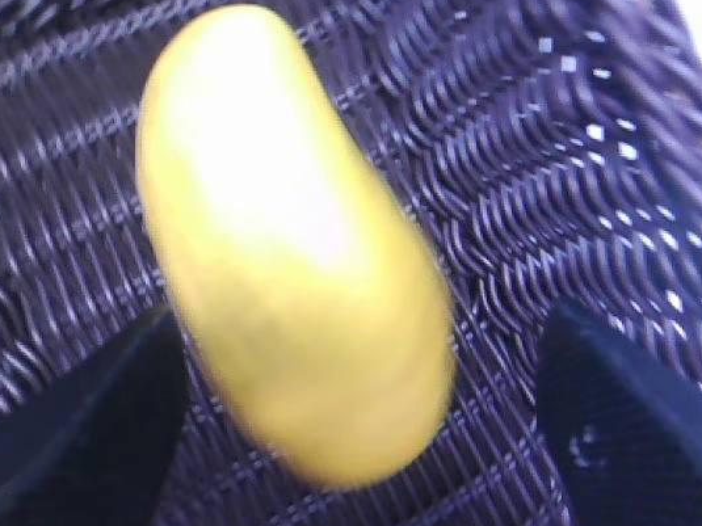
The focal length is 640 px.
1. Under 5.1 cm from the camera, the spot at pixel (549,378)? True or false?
False
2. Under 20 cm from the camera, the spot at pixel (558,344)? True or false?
True
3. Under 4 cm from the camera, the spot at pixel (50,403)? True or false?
False
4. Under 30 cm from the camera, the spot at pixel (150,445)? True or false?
True
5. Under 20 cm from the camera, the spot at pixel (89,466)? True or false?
True
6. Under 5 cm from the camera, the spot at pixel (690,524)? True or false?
False
